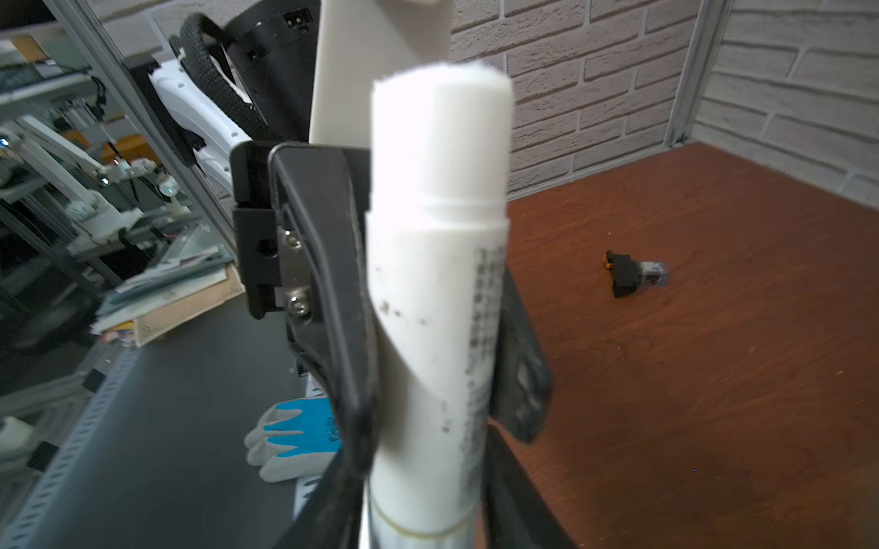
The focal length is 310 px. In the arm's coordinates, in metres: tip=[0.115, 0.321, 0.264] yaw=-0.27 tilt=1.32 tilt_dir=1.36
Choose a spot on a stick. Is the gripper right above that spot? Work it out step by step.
Stick: pixel (438, 239)
Spot straight below the gripper: below the image
Error right in the image: about 0.020 m
Error up in the image: about -0.002 m
Image right, in the arm's axes = (cos(yaw), sin(yaw)) = (cos(-0.27), sin(-0.27)) = (0.964, -0.267)
Image up, in the arm's axes = (-sin(yaw), cos(yaw)) = (0.267, 0.964)
Move = error right * image right + error up * image up = 0.020 * (0.964, -0.267) + (-0.002) * (0.267, 0.964) = (0.019, -0.007) m
Goal = tip + move = (0.115, 0.321) + (0.019, -0.007) = (0.134, 0.314) m
Length of the move = sqrt(0.019^2 + (-0.007)^2) = 0.02025 m
Lined up (within 0.02 m)? 0.02025 >= 0.02, so no
